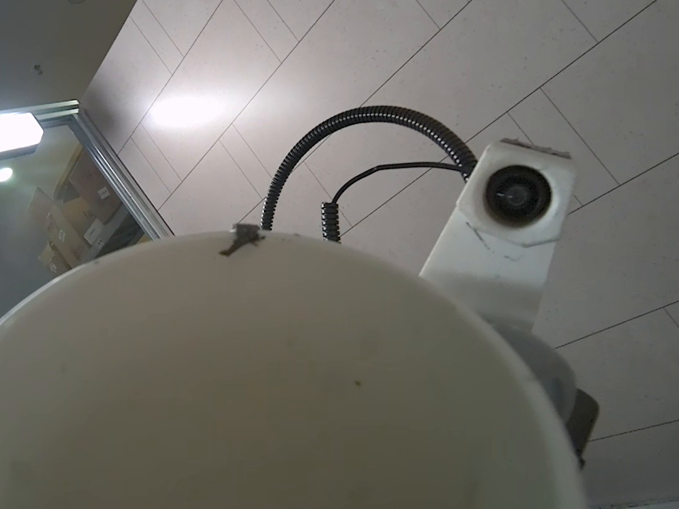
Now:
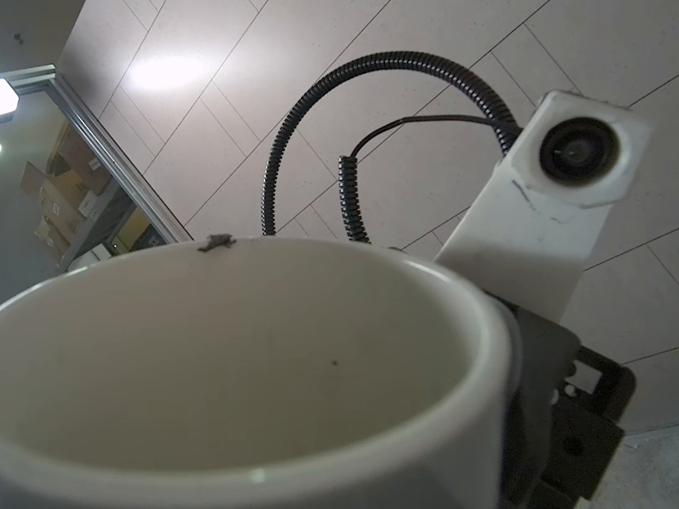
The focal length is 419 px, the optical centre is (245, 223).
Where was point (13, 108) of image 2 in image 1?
[37, 141]
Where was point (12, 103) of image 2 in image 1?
[36, 138]
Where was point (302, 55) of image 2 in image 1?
[322, 106]
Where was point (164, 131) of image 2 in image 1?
[182, 170]
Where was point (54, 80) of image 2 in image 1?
[77, 115]
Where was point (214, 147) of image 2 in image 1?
[230, 188]
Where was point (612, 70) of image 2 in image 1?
[627, 137]
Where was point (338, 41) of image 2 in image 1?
[358, 94]
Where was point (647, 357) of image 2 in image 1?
[668, 422]
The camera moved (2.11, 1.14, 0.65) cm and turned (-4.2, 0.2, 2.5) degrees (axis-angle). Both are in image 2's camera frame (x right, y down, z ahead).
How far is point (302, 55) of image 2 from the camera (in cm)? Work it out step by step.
Match in image 1: (322, 106)
Lens distortion: small, but non-square pixels can throw off triangulation
Depth by eye ≈ 58.0 cm
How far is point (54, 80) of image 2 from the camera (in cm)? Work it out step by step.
Match in image 1: (77, 115)
Lens distortion: small, but non-square pixels can throw off triangulation
Depth by eye ≈ 80.7 cm
